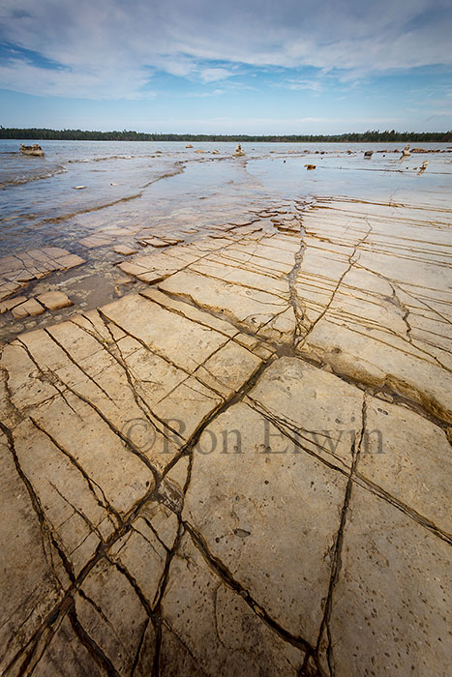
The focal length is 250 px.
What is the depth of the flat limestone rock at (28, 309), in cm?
273.4
